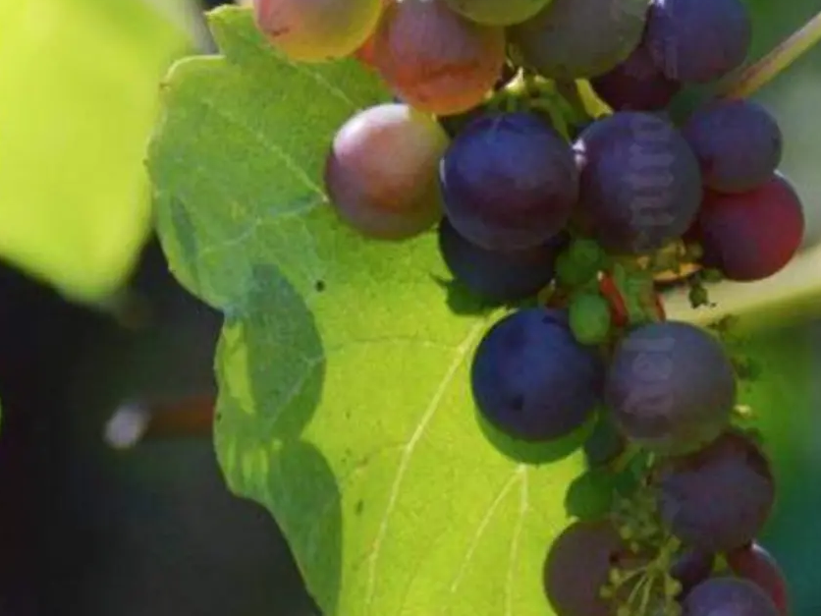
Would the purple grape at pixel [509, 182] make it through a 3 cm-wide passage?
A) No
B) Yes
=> B)
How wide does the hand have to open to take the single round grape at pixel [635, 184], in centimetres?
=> 1.4 cm
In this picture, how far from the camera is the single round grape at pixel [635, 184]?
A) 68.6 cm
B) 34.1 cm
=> B)
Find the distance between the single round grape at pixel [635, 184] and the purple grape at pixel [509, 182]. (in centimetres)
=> 1.3 cm
